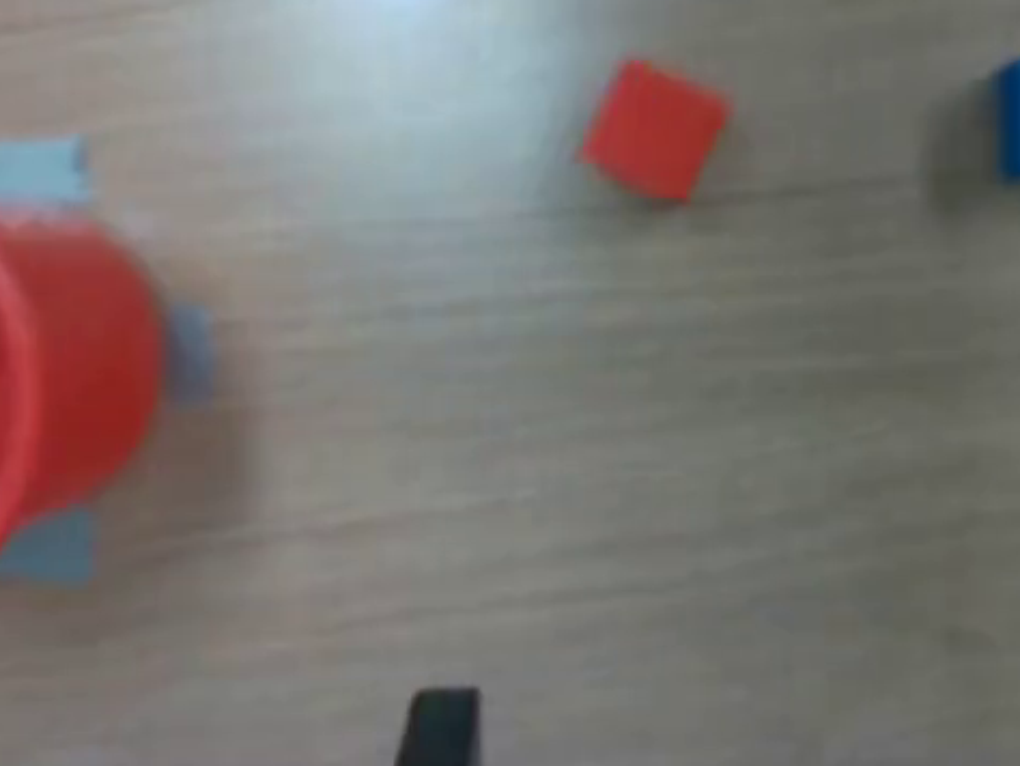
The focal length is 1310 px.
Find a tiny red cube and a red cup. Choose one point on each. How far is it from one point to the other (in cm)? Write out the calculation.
Tiny red cube: at (657, 125), depth ≈ 29.2 cm
Red cup: at (26, 310), depth ≈ 26.0 cm
Offset in the image plane ≈ 13.2 cm
Depth offset = 29.2 - 26.0 = 3.2 cm
Distance = √(offset in the image plane² + depth offset²) = √(13.2² + 3.2²) = 13.6 cm
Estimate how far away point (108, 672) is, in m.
0.342
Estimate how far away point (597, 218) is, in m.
0.321
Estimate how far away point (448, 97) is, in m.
0.324
